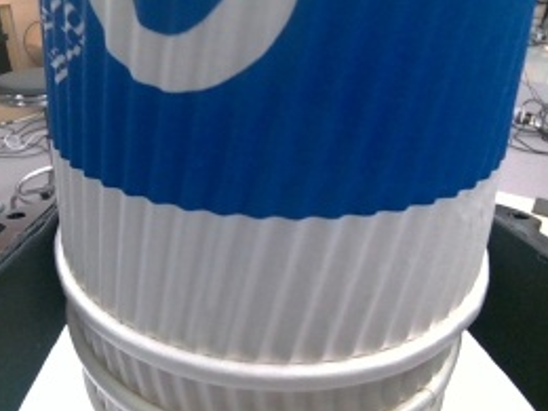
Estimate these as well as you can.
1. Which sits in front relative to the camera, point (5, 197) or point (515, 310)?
point (515, 310)
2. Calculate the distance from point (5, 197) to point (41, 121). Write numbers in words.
nine hundred twenty-seven millimetres
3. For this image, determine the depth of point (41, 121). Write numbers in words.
two thousand four hundred ninety-nine millimetres
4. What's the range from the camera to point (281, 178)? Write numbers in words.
forty-three millimetres
